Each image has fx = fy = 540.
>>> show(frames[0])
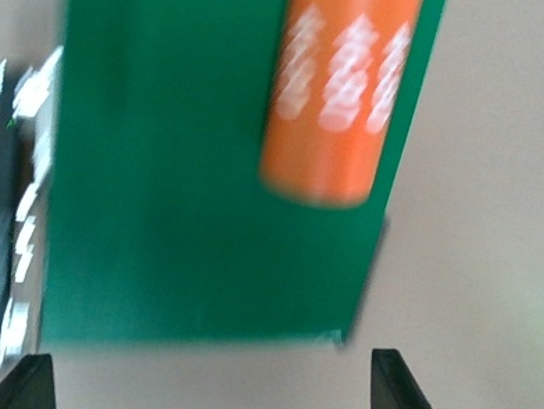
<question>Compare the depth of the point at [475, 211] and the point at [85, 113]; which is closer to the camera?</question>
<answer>The point at [85, 113].</answer>
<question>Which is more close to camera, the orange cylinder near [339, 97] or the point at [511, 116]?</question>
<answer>The orange cylinder near [339, 97].</answer>
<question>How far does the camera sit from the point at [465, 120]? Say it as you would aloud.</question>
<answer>Thirty-three centimetres.</answer>
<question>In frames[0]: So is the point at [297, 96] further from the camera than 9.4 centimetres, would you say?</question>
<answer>Yes.</answer>
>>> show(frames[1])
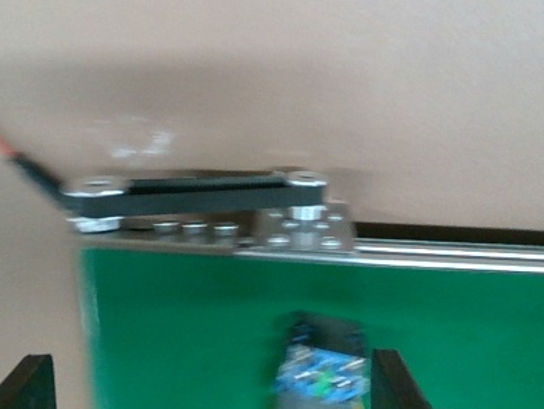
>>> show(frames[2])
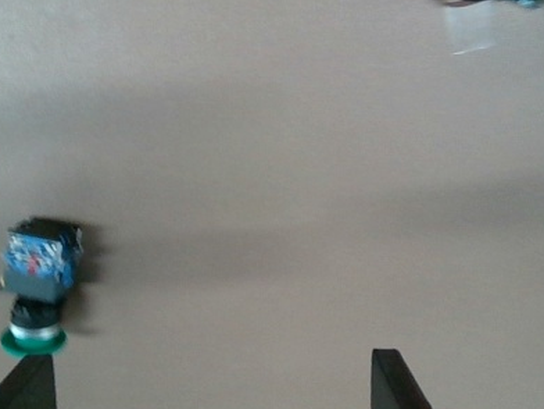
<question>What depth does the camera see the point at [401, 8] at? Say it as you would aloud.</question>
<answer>Twenty-eight centimetres.</answer>
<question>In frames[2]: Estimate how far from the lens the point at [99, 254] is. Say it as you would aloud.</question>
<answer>Thirty-three centimetres.</answer>
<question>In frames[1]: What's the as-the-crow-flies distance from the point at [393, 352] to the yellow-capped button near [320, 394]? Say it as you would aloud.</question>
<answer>Eleven centimetres.</answer>
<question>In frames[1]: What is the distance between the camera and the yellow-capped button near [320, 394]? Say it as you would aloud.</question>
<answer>Twenty-five centimetres.</answer>
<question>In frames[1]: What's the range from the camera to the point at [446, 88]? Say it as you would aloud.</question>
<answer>Twenty-nine centimetres.</answer>
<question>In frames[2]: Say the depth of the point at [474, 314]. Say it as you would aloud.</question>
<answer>Thirty-three centimetres.</answer>
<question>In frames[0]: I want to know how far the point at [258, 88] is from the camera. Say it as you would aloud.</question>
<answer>Twenty-one centimetres.</answer>
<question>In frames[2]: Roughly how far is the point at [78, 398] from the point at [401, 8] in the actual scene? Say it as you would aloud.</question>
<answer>Thirty-two centimetres.</answer>
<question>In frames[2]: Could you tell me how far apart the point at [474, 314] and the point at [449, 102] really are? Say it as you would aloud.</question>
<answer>Thirteen centimetres.</answer>
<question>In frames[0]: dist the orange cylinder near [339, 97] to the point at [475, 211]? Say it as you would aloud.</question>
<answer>Twenty-one centimetres.</answer>
